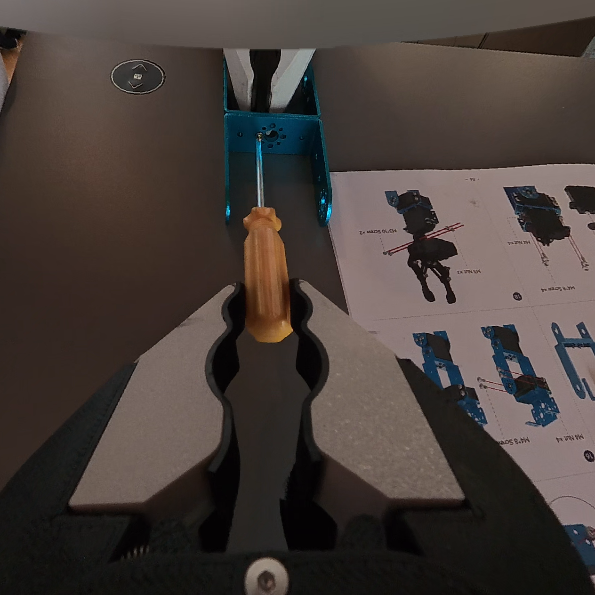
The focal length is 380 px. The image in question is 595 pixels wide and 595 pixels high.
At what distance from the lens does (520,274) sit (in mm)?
229

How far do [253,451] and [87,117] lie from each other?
0.721 ft

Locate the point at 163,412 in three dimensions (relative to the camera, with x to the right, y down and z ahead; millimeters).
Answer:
(-29, 25, 77)

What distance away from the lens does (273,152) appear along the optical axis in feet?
0.793

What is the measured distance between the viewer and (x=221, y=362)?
0.325 ft

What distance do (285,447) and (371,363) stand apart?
0.087 metres

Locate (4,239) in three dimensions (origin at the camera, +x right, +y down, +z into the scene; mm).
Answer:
(-149, -28, 184)

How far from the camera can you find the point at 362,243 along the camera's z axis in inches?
8.71

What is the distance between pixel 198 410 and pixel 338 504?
3.3 centimetres

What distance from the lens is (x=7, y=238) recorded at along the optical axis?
0.185m

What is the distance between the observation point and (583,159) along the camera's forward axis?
11.39 inches

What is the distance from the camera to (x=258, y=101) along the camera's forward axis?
230mm

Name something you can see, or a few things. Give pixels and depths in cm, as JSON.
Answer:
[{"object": "blue bracket", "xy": [274, 148], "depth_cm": 24.0}, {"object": "orange-handled screwdriver", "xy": [264, 273], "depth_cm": 14.6}, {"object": "control-disc", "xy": [137, 76], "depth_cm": 25.6}]

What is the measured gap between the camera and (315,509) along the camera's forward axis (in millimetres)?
152
